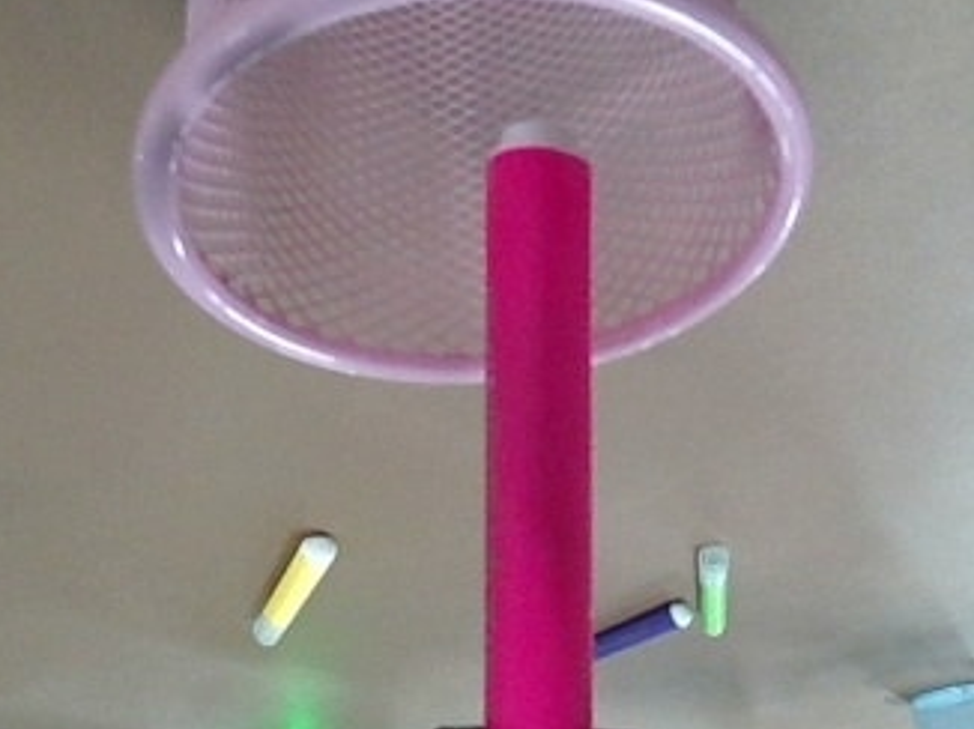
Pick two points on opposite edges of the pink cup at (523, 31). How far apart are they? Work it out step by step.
True span ≈ 6.4 cm
Edge pixels: (186, 31), (751, 31)
Span in the image = 751 - 186 = 565 px
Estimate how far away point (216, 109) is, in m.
0.16
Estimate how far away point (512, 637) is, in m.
0.15
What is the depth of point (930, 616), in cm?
79.4
